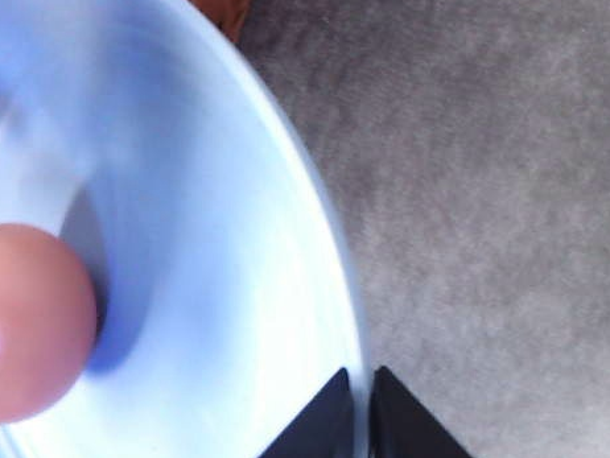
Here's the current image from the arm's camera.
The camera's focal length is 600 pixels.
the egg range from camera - 17.0 centimetres.
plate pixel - (192, 190)
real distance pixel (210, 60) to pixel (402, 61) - 12.0 centimetres.
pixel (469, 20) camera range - 22.1 centimetres.
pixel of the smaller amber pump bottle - No smaller amber pump bottle in this image.
